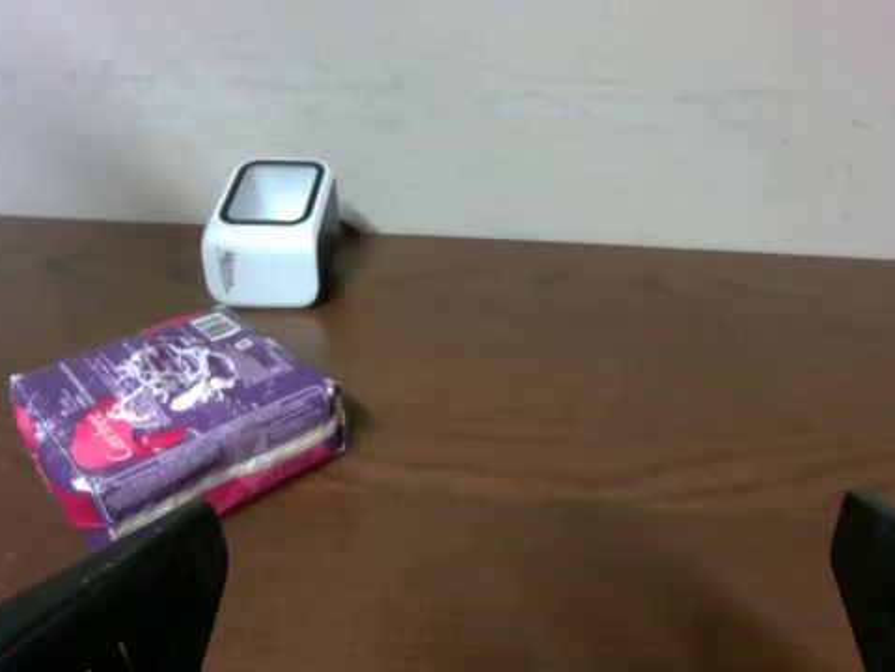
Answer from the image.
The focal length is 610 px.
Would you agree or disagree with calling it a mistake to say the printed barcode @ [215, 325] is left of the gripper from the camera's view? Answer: disagree
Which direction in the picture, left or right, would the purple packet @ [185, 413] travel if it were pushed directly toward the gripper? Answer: right
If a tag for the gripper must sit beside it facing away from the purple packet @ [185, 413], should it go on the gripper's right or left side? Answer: right
